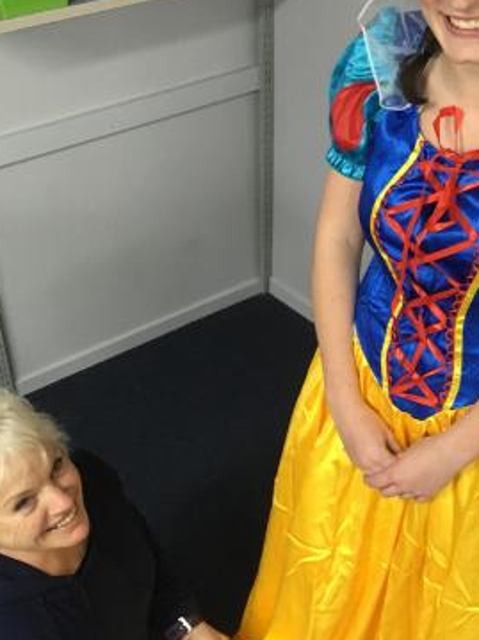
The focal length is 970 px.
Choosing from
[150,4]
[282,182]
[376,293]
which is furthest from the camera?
[282,182]

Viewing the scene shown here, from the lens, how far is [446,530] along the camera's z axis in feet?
4.68

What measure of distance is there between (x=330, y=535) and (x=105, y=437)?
1.21m

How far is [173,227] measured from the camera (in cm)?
288

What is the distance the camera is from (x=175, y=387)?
2.81 metres

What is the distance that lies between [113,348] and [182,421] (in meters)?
0.38

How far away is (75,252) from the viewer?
270 cm

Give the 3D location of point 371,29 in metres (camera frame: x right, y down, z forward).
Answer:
(0.18, -0.39, 1.31)

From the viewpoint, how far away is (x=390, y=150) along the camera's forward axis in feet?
4.19

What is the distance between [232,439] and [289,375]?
323mm

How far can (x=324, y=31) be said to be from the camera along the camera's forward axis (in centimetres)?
258

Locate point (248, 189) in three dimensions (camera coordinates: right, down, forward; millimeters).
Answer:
(28, -393, 2988)

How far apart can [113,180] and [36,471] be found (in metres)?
1.43

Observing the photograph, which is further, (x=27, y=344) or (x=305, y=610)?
(x=27, y=344)

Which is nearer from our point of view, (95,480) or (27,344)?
(95,480)

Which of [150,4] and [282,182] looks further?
[282,182]

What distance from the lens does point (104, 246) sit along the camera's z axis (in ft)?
9.05

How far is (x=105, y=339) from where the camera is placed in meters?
2.90

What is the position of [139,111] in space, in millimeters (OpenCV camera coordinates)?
(-260, -544, 2608)

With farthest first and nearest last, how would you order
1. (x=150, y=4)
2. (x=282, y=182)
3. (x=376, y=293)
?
1. (x=282, y=182)
2. (x=150, y=4)
3. (x=376, y=293)

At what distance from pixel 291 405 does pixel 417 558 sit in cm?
125

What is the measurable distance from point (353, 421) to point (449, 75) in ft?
1.62

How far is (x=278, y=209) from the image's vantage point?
302 centimetres
